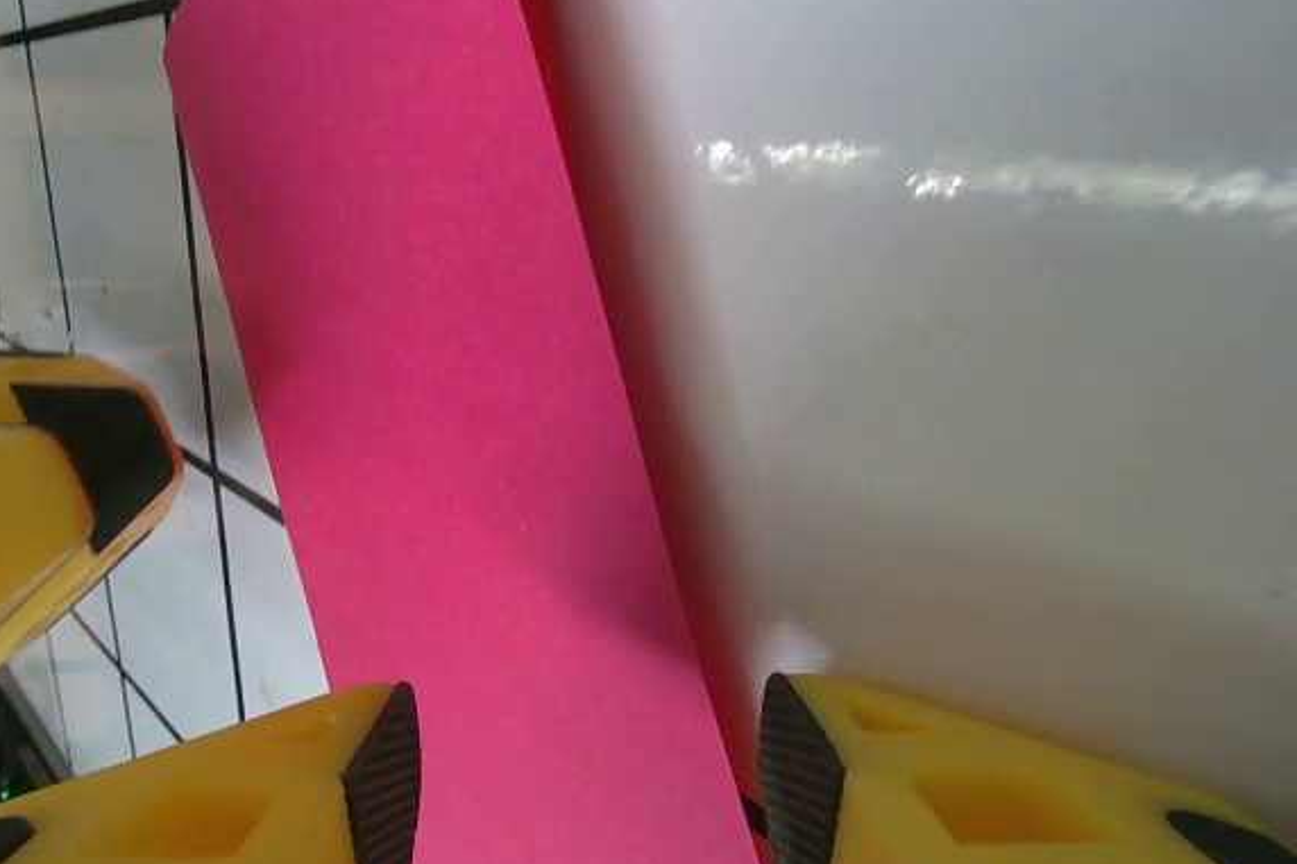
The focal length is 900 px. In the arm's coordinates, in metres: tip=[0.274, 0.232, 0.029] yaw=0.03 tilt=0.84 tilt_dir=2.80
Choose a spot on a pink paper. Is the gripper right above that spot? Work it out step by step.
Pink paper: pixel (361, 96)
Where the gripper would land: (693, 668)
Error right in the picture ~ -0.057 m
Error up in the picture ~ 0.070 m
Picture right, in the arm's axes = (cos(yaw), sin(yaw)) = (cos(0.03), sin(0.03)) = (1.000, 0.030)
Picture up, in the arm's axes = (-sin(yaw), cos(yaw)) = (-0.030, 1.000)
Move = error right * picture right + error up * picture up = -0.057 * (1.000, 0.030) + 0.070 * (-0.030, 1.000) = (-0.059, 0.068) m
Target = tip + move = (0.274, 0.232) + (-0.059, 0.068) = (0.215, 0.300) m
Length of the move = sqrt((-0.059)**2 + 0.068**2) = 0.090 m
Lined up (within 0.02 m)? 0.090 >= 0.02, so no
